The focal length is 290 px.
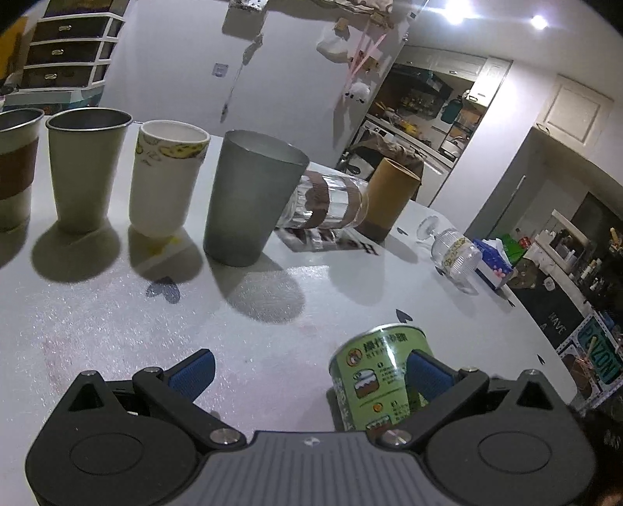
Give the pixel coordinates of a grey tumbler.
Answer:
(251,199)

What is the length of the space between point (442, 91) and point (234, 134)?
320.4 centimetres

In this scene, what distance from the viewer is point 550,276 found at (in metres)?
1.261

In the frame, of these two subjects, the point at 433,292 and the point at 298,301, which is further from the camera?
the point at 433,292

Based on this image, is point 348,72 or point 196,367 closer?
point 196,367

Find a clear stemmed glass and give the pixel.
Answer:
(452, 253)

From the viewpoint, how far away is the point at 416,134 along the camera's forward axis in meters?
2.622

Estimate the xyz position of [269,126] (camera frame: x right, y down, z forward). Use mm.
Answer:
(-173, -672, 1097)

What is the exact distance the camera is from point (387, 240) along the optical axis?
0.479 metres

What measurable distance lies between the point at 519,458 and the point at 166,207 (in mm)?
269

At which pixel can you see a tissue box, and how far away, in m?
(495, 263), 0.545 m

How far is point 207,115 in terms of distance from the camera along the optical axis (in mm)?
986

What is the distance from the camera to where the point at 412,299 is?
0.363 m

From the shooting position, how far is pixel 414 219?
66.7cm

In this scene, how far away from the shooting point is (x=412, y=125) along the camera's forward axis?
2.851 meters

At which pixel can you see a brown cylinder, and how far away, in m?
(389,199), 0.417 m

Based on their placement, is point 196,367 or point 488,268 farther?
point 488,268

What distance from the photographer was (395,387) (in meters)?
0.152

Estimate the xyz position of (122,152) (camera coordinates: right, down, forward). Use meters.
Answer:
(-0.293, -0.206, 0.349)

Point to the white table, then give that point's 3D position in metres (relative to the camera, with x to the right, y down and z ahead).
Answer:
(273,335), at (-0.029, 0.040, 0.226)

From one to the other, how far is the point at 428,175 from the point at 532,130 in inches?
38.74

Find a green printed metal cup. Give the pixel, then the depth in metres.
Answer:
(376,374), 0.160 metres

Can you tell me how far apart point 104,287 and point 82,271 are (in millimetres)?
29
